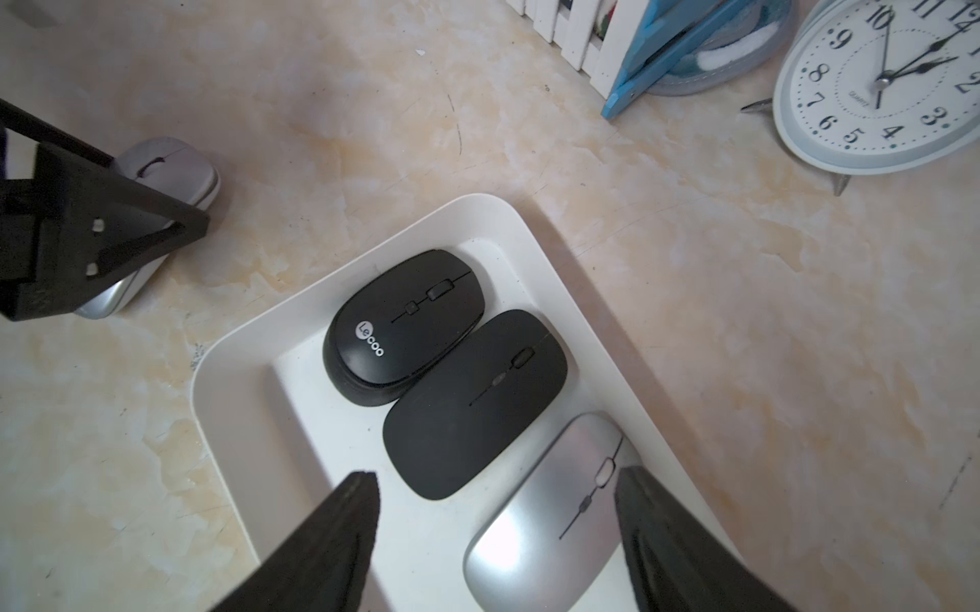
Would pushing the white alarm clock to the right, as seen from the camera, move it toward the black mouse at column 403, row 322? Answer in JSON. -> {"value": "no"}
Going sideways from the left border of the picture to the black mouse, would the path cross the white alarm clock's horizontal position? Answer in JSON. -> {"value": "no"}
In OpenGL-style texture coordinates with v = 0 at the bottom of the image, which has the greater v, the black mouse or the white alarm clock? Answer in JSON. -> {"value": "the white alarm clock"}
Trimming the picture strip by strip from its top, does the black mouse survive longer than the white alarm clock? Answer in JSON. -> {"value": "yes"}
